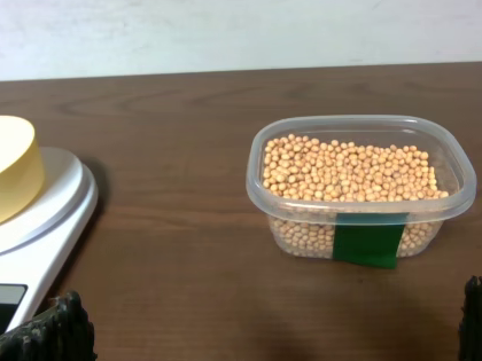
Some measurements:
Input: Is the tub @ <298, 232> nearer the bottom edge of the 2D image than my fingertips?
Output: No.
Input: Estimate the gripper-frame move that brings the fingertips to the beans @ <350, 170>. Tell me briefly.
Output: You'd move 6.5 cm right, 3.3 cm down and 20.8 cm forward.
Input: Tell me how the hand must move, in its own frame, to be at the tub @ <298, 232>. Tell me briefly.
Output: Move 2.2 cm right, 6.5 cm down and 16.4 cm forward.
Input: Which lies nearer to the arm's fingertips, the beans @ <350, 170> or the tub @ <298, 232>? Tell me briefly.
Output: The tub is closer.
